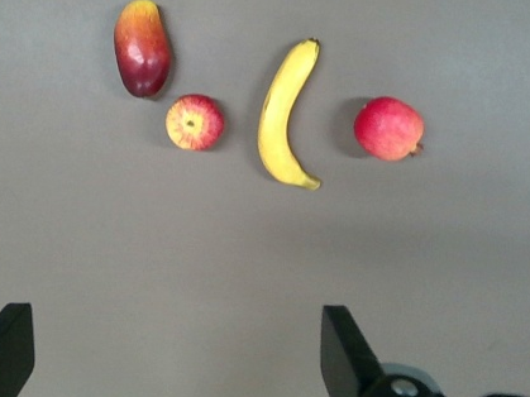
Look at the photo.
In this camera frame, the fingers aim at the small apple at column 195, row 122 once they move up.
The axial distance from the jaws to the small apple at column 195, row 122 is 43 centimeters.
